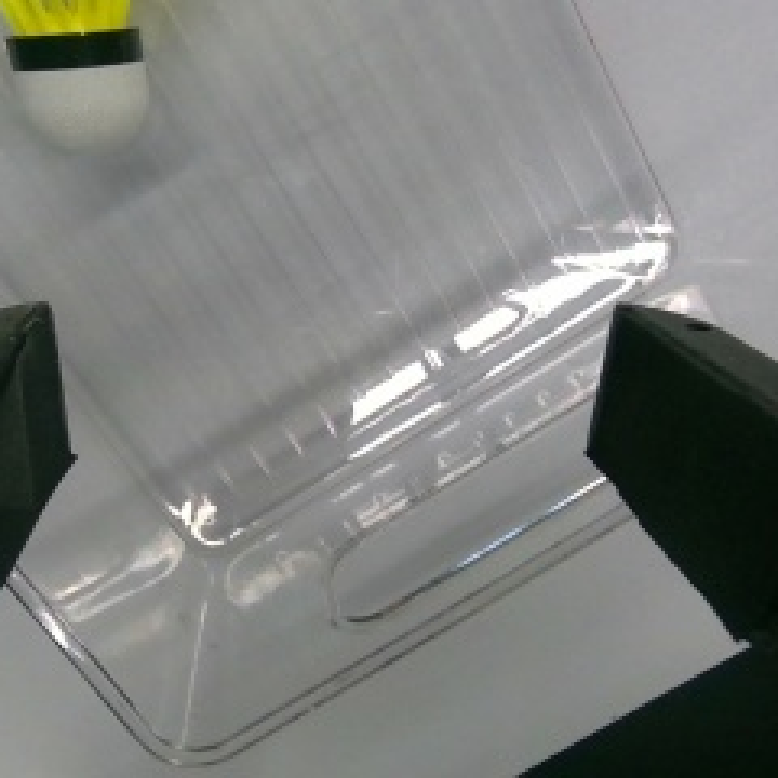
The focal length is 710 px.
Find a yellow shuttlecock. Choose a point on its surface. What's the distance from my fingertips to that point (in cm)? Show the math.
Where the fingertips would meet: at (329, 359), depth ≈ 10.8 cm
Yellow shuttlecock: at (76, 53), depth ≈ 13.4 cm
Ahead = object depth − fingertip depth = 13.4 − 10.8 = 2.6 cm
Right of the fingertips ≈ -4.7 cm
Down from the fingertips ≈ -6.0 cm
Straight-line distance = √(ahead² + right² + down²) = √(2.6² + (-4.7)² + (-6.0)²) = 8.1 cm
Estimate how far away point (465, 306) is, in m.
0.183
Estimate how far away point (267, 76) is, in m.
0.165
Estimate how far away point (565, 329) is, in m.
0.187
